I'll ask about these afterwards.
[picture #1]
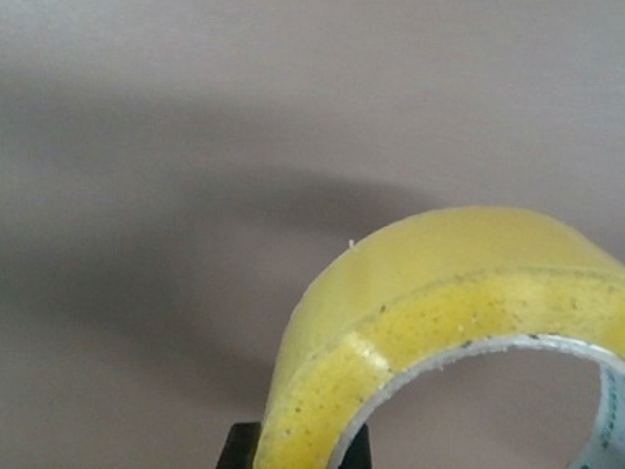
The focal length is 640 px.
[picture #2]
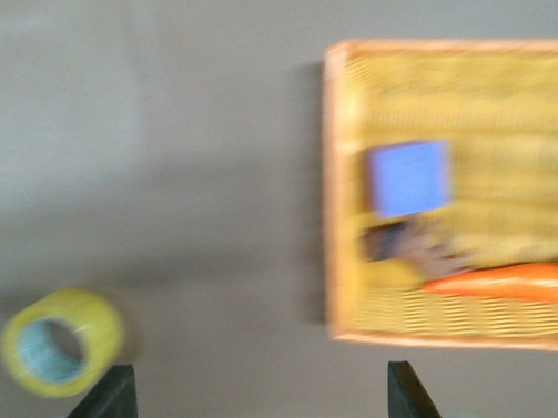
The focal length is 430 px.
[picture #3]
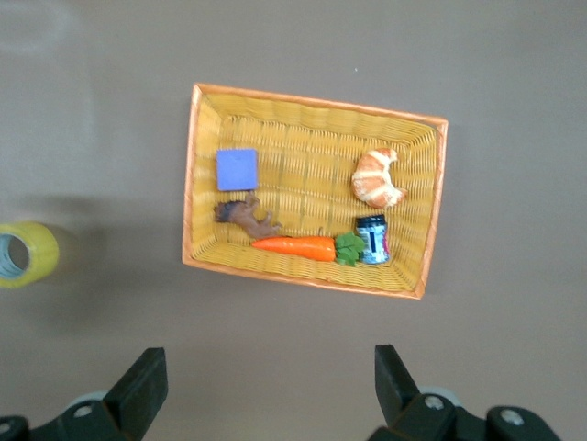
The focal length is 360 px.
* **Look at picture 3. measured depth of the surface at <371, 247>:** 0.574 meters
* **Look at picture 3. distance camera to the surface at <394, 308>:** 0.621 meters
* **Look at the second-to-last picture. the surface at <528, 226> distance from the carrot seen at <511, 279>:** 0.062 meters
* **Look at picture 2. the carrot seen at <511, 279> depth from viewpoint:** 0.426 meters
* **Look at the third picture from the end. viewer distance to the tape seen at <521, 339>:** 0.119 meters
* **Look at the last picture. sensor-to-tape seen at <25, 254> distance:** 0.623 meters
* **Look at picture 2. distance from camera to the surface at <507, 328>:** 0.412 meters
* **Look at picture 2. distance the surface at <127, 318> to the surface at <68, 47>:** 0.302 meters
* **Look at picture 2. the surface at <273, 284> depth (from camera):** 0.474 meters
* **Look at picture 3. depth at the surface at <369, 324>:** 0.623 meters
